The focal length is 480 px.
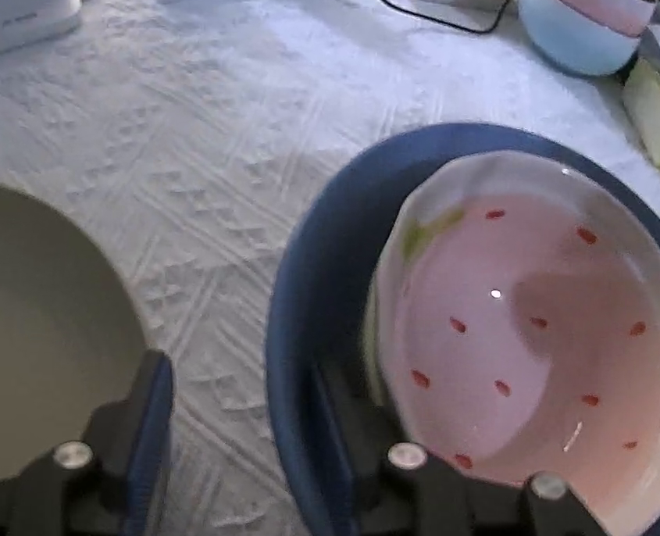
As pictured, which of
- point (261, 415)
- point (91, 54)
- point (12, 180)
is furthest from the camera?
point (91, 54)

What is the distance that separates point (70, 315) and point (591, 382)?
18.8cm

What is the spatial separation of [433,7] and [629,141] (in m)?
0.206

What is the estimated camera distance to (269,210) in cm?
22.3

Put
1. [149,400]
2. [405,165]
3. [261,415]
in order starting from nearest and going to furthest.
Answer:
[149,400], [405,165], [261,415]

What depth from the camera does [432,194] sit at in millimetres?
129

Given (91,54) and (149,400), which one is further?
(91,54)

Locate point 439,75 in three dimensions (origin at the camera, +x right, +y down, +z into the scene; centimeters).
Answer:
(8.2, -13.4, 31.6)

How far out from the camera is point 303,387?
0.341 feet

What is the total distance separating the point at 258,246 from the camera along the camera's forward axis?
210mm

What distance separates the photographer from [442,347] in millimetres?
158

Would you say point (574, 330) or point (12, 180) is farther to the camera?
point (12, 180)

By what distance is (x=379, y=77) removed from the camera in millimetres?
301

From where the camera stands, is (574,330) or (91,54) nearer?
(574,330)

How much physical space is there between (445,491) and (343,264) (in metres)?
0.070

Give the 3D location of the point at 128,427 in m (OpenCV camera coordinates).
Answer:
(-0.038, 0.031, 0.083)

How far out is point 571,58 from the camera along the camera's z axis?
1.104ft

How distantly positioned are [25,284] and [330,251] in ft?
0.374

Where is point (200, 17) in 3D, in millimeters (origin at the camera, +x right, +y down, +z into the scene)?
(-89, -184, 307)

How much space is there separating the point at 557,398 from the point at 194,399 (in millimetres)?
134

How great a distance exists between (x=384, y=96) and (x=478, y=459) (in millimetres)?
222

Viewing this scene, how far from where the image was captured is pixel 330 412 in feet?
0.306

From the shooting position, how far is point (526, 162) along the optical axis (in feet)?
0.471
